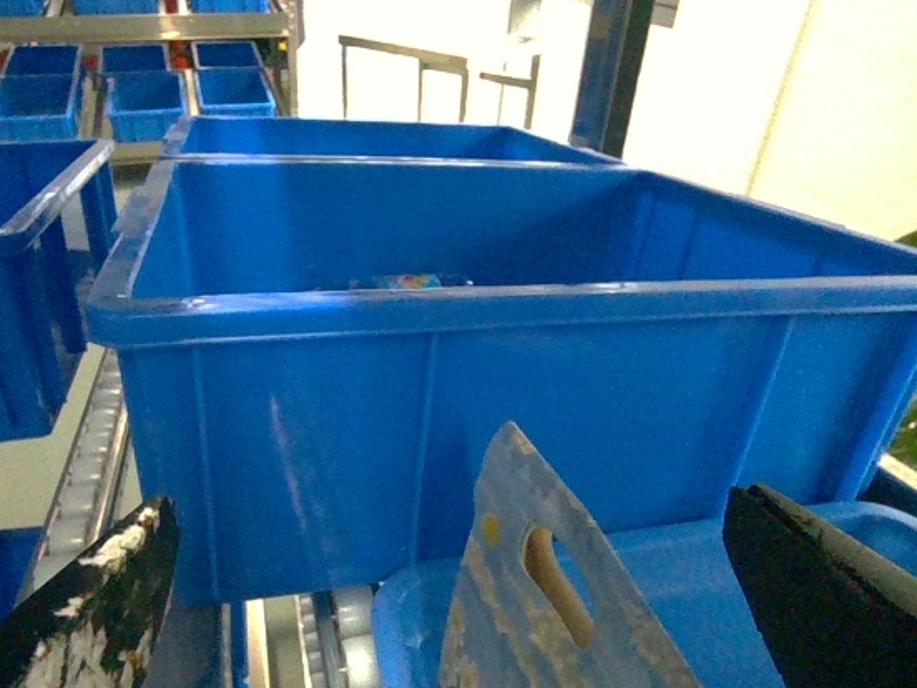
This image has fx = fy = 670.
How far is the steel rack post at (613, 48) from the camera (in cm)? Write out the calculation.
Real size: about 6.8 cm
Edge pixels: (586, 44), (644, 54)
Size in the image = sqrt((644 - 586)^2 + (54 - 44)^2) = 59 px
Depth = focal length * real size / size in the image = 670 * 6.8 / 59 = 77.2 cm
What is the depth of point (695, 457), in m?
0.371
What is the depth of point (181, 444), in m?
0.283
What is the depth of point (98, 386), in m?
0.620
